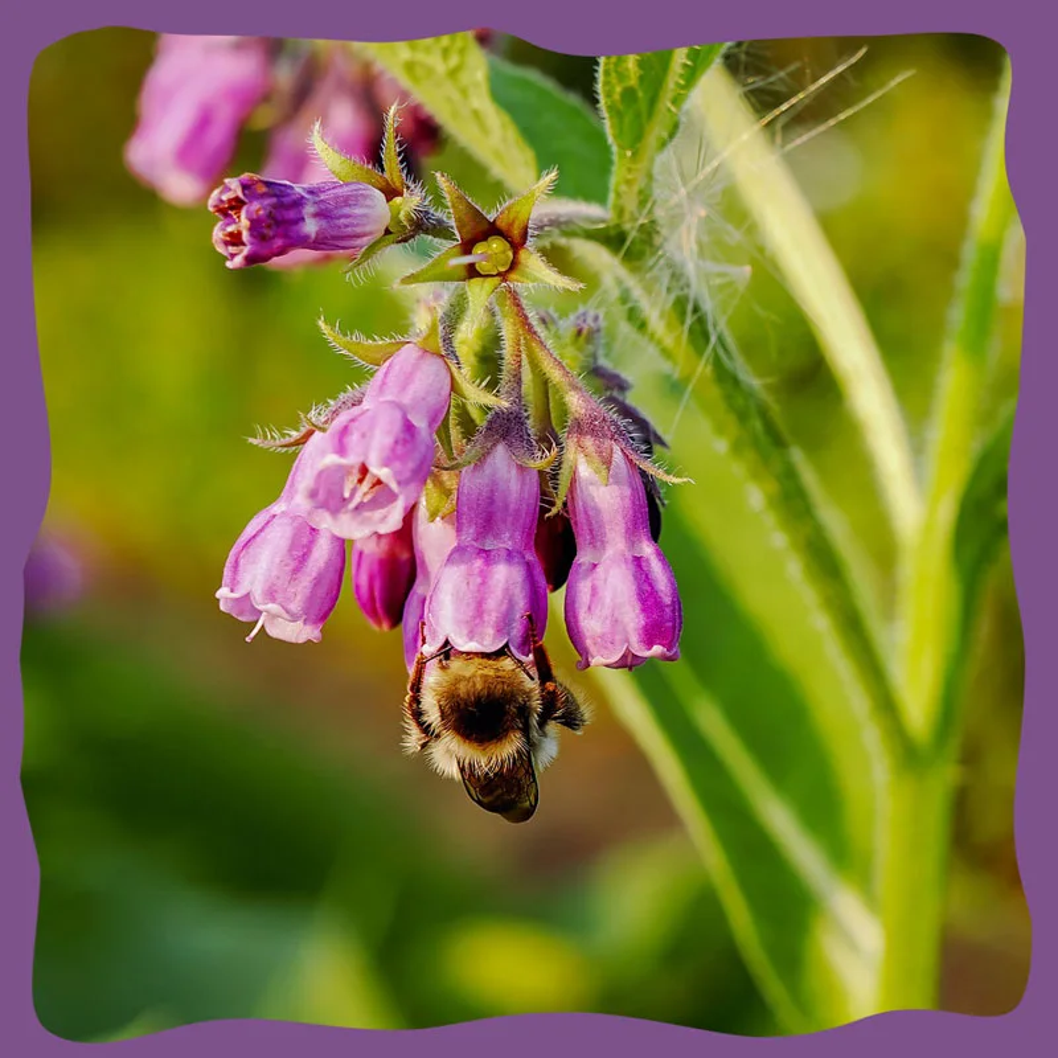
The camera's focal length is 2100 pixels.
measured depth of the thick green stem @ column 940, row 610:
8.0 in
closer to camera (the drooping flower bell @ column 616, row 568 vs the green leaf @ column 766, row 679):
The drooping flower bell
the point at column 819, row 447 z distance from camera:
8.1 in
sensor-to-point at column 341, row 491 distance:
6.2 in
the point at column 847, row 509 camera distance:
8.1 in
